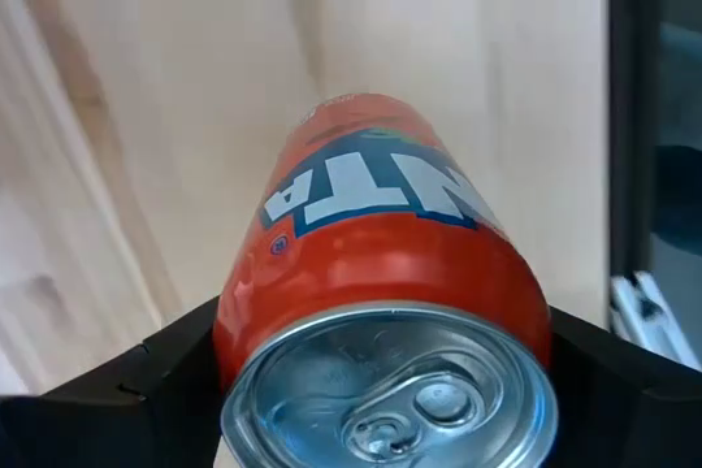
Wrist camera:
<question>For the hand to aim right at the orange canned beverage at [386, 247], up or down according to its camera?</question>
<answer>Up</answer>
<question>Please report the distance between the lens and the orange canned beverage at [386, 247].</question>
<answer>About 6.8 centimetres</answer>
